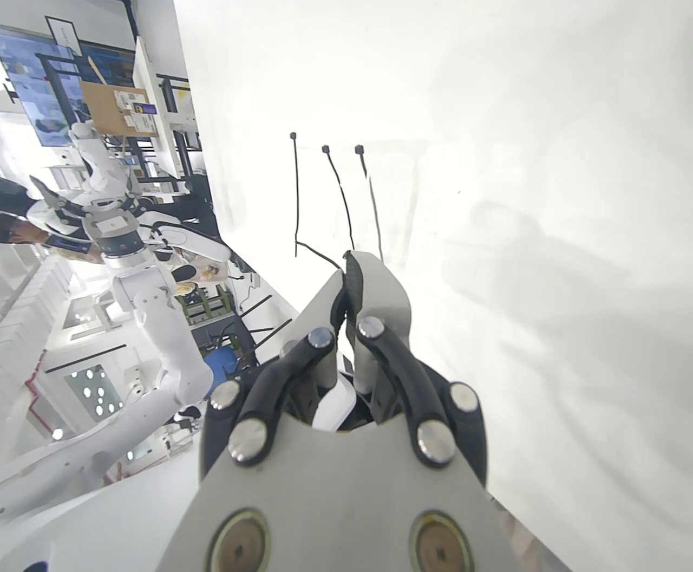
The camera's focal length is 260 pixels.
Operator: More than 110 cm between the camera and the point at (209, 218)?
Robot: Yes.
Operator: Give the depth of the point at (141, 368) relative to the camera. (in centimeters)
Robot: 456.8 cm from the camera.
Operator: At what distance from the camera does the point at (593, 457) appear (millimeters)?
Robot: Roughly 130 mm.
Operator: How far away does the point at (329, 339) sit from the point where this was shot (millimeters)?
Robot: About 83 mm from the camera.
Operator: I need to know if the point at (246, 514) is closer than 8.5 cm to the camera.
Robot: Yes.
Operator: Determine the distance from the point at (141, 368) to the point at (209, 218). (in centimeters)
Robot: Close to 409.1 cm.
